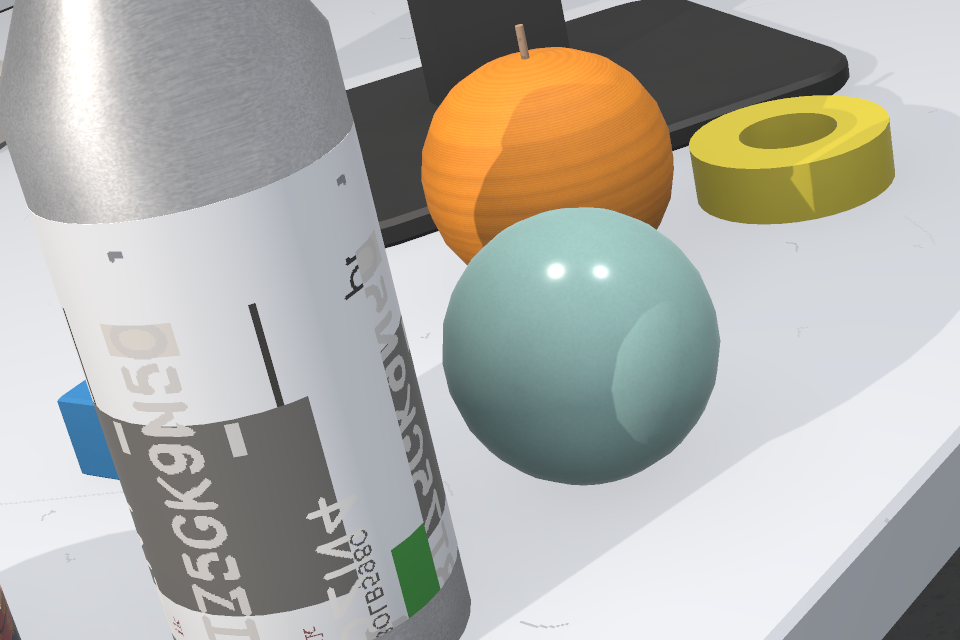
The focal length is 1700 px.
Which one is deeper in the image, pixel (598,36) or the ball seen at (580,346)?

pixel (598,36)

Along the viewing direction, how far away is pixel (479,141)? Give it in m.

0.488

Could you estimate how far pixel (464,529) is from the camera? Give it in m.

0.408

